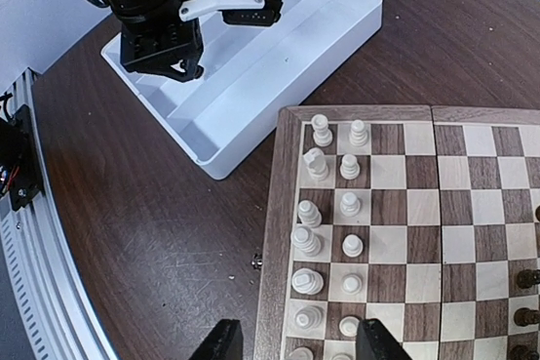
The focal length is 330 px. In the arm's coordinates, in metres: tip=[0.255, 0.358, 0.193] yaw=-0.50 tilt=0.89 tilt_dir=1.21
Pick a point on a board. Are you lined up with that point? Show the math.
Board: pixel (451, 183)
Going straight down, the gripper lands at: (334, 321)
Error right in the image ≈ 0.105 m
Error up in the image ≈ 0.102 m
Image right, in the arm's axes = (cos(yaw), sin(yaw)) = (cos(-0.50), sin(-0.50)) = (0.878, -0.479)
Image up, in the arm's axes = (-sin(yaw), cos(yaw)) = (0.479, 0.878)
Move = error right * image right + error up * image up = 0.105 * (0.878, -0.479) + 0.102 * (0.479, 0.878) = (0.141, 0.039) m
Target = tip + move = (0.255, 0.358) + (0.141, 0.039) = (0.396, 0.397) m
Length of the move = sqrt(0.141^2 + 0.039^2) = 0.146 m
Lined up (within 0.02 m)? 0.146 >= 0.02, so no
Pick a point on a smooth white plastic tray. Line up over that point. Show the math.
Smooth white plastic tray: pixel (263, 69)
Going straight down, the gripper lands at: (334, 321)
Error right in the image ≈ -0.064 m
Error up in the image ≈ 0.263 m
Image right, in the arm's axes = (cos(yaw), sin(yaw)) = (cos(-0.50), sin(-0.50)) = (0.878, -0.479)
Image up, in the arm's axes = (-sin(yaw), cos(yaw)) = (0.479, 0.878)
Move = error right * image right + error up * image up = -0.064 * (0.878, -0.479) + 0.263 * (0.479, 0.878) = (0.070, 0.262) m
Target = tip + move = (0.255, 0.358) + (0.070, 0.262) = (0.325, 0.620) m
Length of the move = sqrt(0.070^2 + 0.262^2) = 0.271 m
Already lined up (within 0.02 m)? 0.271 >= 0.02, so no
